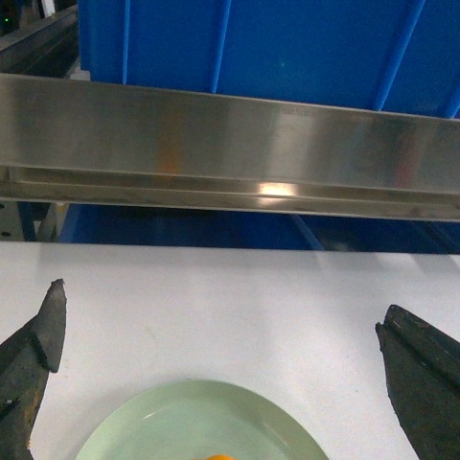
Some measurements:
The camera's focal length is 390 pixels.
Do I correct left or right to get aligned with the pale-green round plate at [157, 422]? left
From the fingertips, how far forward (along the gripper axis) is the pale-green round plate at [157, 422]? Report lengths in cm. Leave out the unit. 9.7
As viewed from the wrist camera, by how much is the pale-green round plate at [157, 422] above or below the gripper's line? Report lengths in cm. down by 18.4
